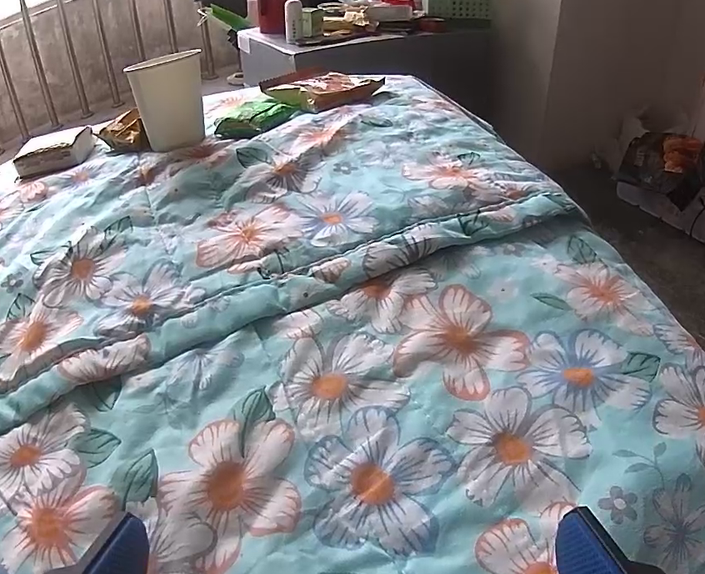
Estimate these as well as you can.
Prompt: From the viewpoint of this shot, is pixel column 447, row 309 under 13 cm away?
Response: No.

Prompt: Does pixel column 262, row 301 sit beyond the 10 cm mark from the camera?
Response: Yes.

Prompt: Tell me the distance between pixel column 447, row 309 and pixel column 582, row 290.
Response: Roughly 8.6 cm.

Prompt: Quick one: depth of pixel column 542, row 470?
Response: Pixel column 542, row 470 sits about 20.4 cm away.

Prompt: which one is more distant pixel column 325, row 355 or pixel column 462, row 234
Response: Pixel column 462, row 234 sits farther back.

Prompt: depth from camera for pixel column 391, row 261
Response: 30.8 cm from the camera.

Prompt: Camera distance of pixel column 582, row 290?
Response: Somewhere near 28.9 cm.

